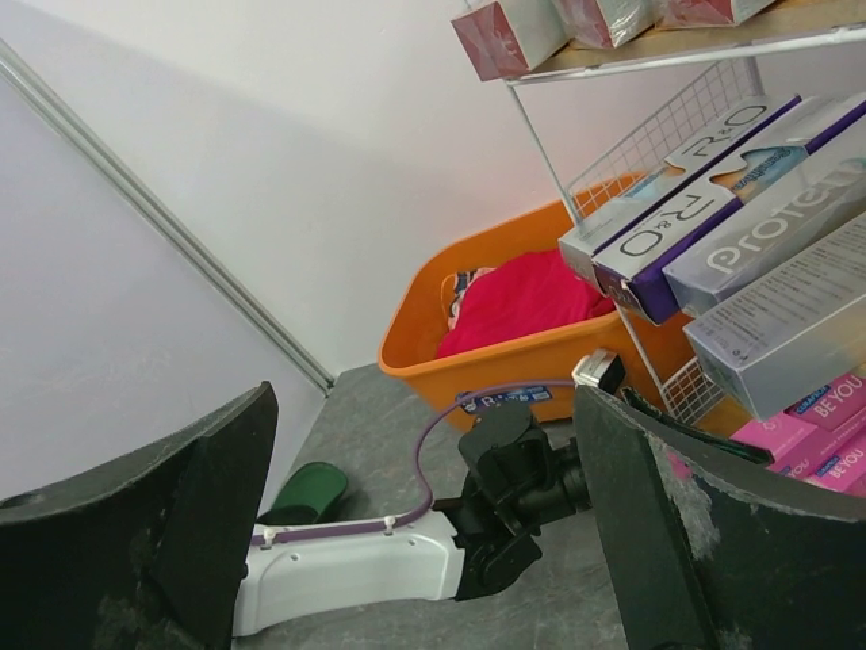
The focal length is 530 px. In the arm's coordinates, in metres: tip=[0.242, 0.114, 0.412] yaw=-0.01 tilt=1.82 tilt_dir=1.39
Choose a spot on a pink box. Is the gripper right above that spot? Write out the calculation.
Pink box: at (843, 473)
Going straight down, the gripper lands at: (582, 580)
Offset right in the image ≈ 0.145 m
Offset up in the image ≈ 0.154 m
Image right, in the arm's axes = (cos(yaw), sin(yaw)) = (cos(-0.01), sin(-0.01)) = (1.000, -0.010)
Image up, in the arm's axes = (-sin(yaw), cos(yaw)) = (0.010, 1.000)
Move = offset right × image right + offset up × image up = 0.145 × (1.000, -0.010) + 0.154 × (0.010, 1.000) = (0.147, 0.153) m
New position = tip + move = (0.242, 0.114) + (0.147, 0.153) = (0.389, 0.267) m
Distance to move = √(0.147² + 0.153²) = 0.212 m
Lined up (within 0.02 m)? 0.212 ≥ 0.02, so no
